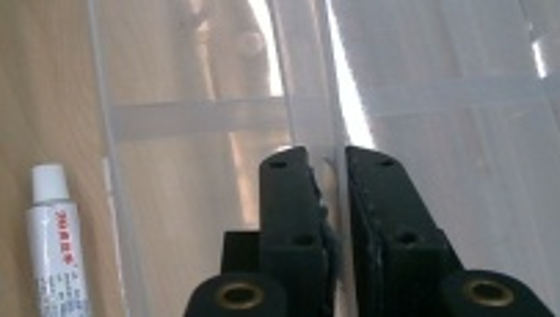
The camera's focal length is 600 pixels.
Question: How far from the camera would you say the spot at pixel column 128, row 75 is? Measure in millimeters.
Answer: 292 millimeters

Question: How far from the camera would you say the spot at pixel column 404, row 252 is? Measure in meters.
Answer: 0.077 meters

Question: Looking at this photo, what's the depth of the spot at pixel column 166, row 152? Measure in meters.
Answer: 0.285 meters

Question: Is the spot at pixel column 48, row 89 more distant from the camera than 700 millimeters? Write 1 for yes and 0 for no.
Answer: 0

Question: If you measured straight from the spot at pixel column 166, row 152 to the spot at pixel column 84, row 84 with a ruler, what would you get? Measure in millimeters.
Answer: 52 millimeters

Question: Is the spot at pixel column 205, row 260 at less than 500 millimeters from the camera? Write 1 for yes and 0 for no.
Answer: 1

